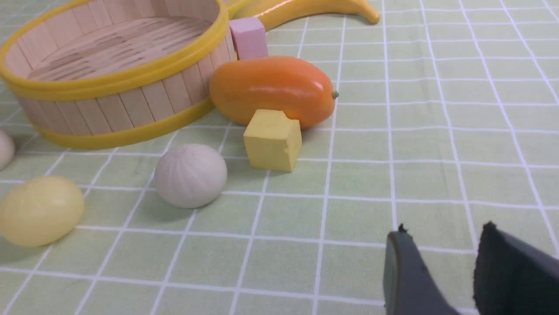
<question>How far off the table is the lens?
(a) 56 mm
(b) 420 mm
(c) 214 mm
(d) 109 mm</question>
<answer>(c)</answer>
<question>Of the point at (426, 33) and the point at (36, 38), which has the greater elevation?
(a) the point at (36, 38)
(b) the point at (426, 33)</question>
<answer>(a)</answer>
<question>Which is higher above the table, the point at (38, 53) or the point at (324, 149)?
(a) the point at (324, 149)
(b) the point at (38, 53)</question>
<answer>(b)</answer>
